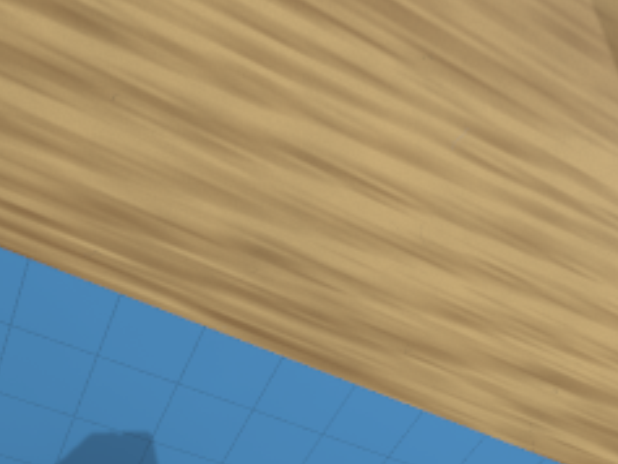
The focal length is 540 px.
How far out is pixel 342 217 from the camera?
0.16m

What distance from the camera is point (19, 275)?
0.506 ft

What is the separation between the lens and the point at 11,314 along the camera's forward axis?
0.16 meters

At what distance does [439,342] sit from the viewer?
0.575ft

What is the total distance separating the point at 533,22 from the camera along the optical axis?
0.477ft

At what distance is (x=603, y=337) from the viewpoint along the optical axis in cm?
18.0

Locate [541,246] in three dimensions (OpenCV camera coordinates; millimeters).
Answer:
(68, 6, 167)

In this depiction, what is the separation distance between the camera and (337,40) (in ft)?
0.47

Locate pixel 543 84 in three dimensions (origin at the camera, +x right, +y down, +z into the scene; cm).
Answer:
(5.9, -3.6, 15.1)

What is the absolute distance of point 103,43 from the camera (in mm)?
137

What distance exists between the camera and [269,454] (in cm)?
18.6
